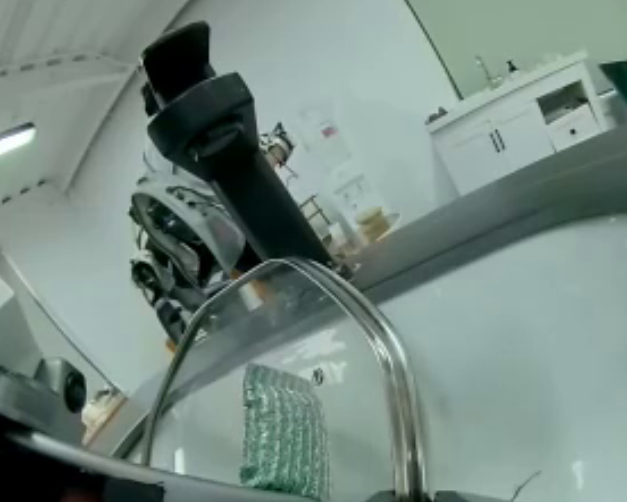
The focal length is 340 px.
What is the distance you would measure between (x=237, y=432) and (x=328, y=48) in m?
2.684

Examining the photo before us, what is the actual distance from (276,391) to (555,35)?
9.041ft

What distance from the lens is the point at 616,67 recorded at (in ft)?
4.580

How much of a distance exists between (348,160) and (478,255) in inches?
89.78

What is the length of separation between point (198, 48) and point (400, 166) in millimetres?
2435

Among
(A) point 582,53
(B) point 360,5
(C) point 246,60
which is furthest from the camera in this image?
(C) point 246,60

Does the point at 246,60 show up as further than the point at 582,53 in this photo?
Yes

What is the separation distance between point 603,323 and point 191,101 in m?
0.268

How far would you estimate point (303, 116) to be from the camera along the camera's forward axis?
2.394 m

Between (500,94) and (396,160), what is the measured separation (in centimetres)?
92.2

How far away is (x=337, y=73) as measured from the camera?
8.062ft

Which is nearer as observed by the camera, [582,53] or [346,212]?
[582,53]

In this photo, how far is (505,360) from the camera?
0.509 ft

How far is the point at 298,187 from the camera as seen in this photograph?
2839 millimetres

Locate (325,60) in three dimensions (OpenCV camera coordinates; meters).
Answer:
(0.031, -1.380, 2.455)

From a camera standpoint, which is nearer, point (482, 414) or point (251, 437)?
point (251, 437)

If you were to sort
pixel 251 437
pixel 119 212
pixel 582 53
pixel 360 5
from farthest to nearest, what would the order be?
1. pixel 119 212
2. pixel 360 5
3. pixel 582 53
4. pixel 251 437

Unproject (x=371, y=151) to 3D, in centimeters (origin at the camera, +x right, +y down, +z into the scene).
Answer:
(40.0, -74.4, 253.3)

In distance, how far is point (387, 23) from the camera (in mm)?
2230

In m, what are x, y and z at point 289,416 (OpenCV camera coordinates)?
(-0.012, 0.065, 0.129)

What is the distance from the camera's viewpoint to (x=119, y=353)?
3.569 meters

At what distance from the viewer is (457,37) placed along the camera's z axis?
210.2 cm

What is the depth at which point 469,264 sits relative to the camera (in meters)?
0.169
